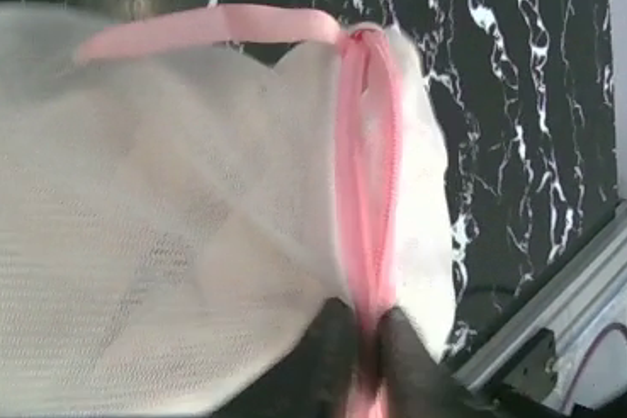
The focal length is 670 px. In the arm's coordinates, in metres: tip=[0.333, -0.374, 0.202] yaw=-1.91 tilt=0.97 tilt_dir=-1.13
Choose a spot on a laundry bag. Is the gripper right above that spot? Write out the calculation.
Laundry bag: pixel (97, 216)
Spot straight below the gripper: (47, 192)
Error right in the picture ~ -0.012 m, ignoring height (the point only appears right of the landing spot because of the viewpoint)
Error up in the picture ~ 0.005 m, ignoring height (the point only appears below the landing spot because of the viewpoint)
Picture right, in the arm's axes = (cos(yaw), sin(yaw)) = (cos(-1.91), sin(-1.91)) = (-0.333, -0.943)
Picture up, in the arm's axes = (-sin(yaw), cos(yaw)) = (0.943, -0.333)
Move = error right * picture right + error up * picture up = -0.012 * (-0.333, -0.943) + 0.005 * (0.943, -0.333) = (0.009, 0.010) m
Target = tip + move = (0.333, -0.374) + (0.009, 0.010) = (0.342, -0.364) m
Distance to move = sqrt(0.009**2 + 0.010**2) = 0.013 m
Lined up (within 0.02 m)? 0.013 < 0.02, so yes
